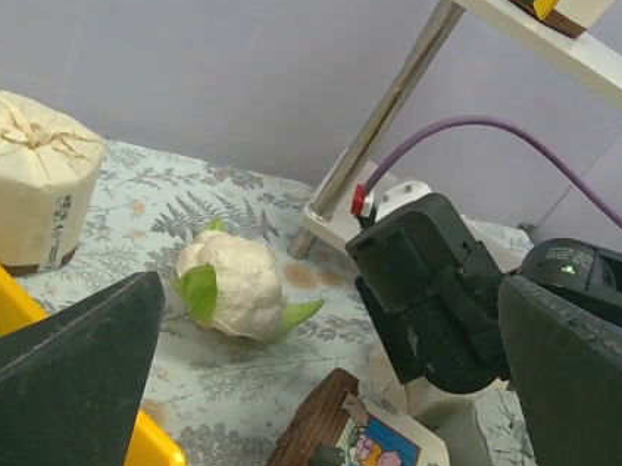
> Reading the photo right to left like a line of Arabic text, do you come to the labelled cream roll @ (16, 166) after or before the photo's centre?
After
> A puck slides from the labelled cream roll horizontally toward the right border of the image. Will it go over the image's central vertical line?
Yes
